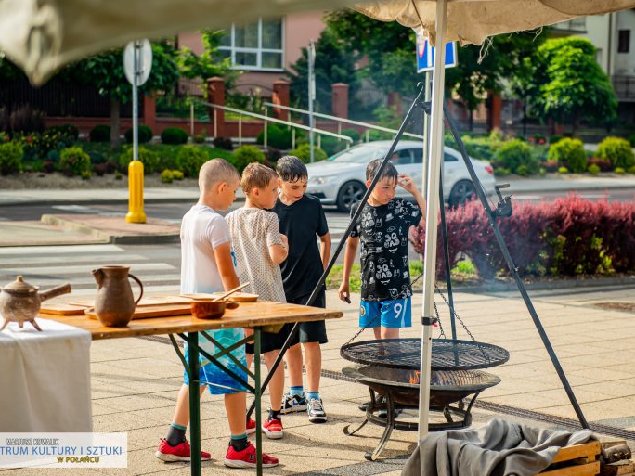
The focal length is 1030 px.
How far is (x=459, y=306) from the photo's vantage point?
11.5 meters

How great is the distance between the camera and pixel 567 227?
44.3 feet

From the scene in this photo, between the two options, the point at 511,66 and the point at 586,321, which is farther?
the point at 511,66

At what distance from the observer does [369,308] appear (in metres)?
7.19

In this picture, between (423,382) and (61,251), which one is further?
(61,251)

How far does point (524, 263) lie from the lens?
13.5 m

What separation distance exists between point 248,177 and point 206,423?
5.28 feet

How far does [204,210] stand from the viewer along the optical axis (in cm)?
563

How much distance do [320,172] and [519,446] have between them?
19.2 meters

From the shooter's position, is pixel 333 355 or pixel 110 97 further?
pixel 110 97

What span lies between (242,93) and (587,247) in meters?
31.3

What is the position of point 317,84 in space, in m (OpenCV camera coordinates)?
(-0.02, -6.57, 44.29)

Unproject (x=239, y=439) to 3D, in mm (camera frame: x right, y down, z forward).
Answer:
(-422, 1097, 5627)

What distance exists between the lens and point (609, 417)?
22.3ft

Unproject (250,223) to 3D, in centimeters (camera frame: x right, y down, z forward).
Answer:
(-40, -9, 620)

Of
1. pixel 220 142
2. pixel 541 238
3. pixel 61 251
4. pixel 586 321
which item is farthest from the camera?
pixel 220 142

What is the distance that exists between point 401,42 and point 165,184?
14807 mm

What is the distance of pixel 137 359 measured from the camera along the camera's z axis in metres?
8.48

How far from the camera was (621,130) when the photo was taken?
57.2 meters

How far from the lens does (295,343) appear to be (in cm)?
669

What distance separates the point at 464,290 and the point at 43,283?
203 inches

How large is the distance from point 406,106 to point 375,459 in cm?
3690

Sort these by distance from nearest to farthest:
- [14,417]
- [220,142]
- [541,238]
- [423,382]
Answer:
1. [14,417]
2. [423,382]
3. [541,238]
4. [220,142]
